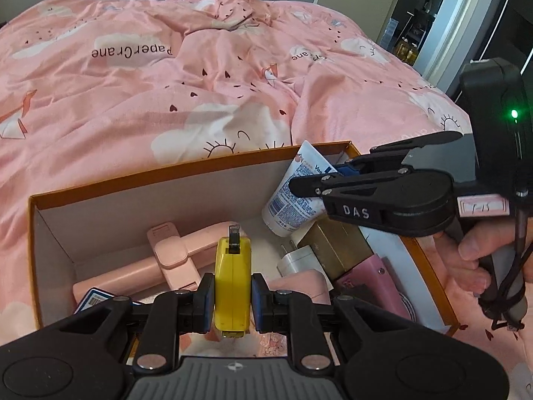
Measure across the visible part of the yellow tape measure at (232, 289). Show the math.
Physical size ~ 6.1 cm
Endpoints: (232, 337), (233, 224)
Apparent size = sqrt((233 - 232)**2 + (337 - 224)**2) = 113 px
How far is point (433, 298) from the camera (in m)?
0.203
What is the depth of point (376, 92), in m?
0.441
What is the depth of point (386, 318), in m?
0.077
